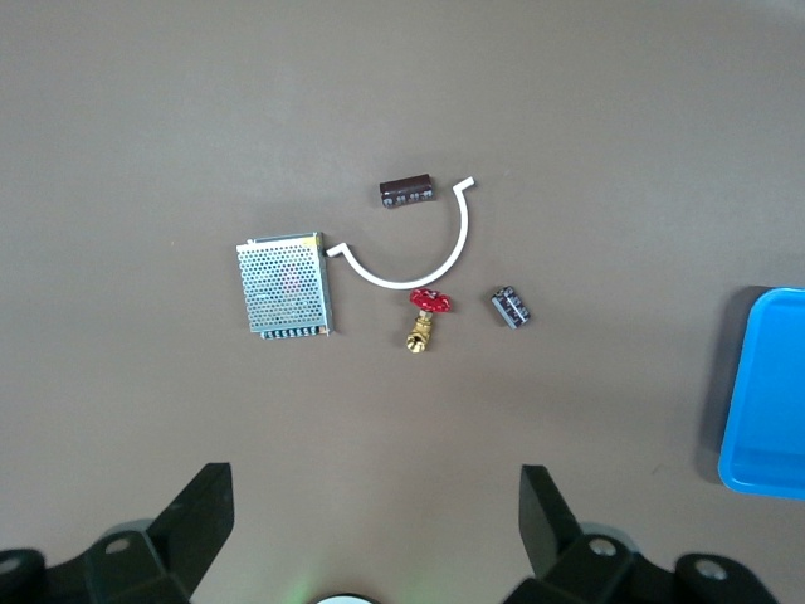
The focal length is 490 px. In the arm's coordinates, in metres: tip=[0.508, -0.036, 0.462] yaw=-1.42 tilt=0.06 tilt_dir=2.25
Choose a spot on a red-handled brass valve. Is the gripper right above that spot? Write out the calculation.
Red-handled brass valve: at (425, 317)
Where the gripper would land: (418, 313)
Error right in the image ≈ 0.009 m
Error up in the image ≈ -0.004 m
Image right, in the arm's axes = (cos(yaw), sin(yaw)) = (cos(-1.42), sin(-1.42)) = (0.150, -0.989)
Image up, in the arm's axes = (-sin(yaw), cos(yaw)) = (0.989, 0.150)
Move = error right · image right + error up · image up = 0.009 · (0.150, -0.989) + (-0.004) · (0.989, 0.150) = (-0.003, -0.010) m
Goal = tip + move = (0.508, -0.036) + (-0.003, -0.010) = (0.505, -0.046) m
Distance to move = √((-0.003)² + (-0.010)²) = 0.010 m
Lined up (within 0.02 m)? 0.010 < 0.02, so yes
